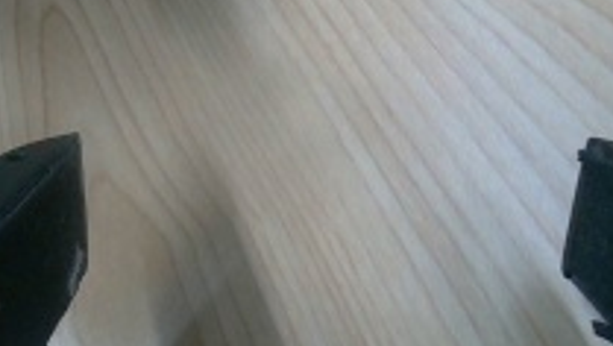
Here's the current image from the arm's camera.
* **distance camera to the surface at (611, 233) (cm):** 8.5
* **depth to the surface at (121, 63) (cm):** 15.3
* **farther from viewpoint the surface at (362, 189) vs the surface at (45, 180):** surface at (362, 189)
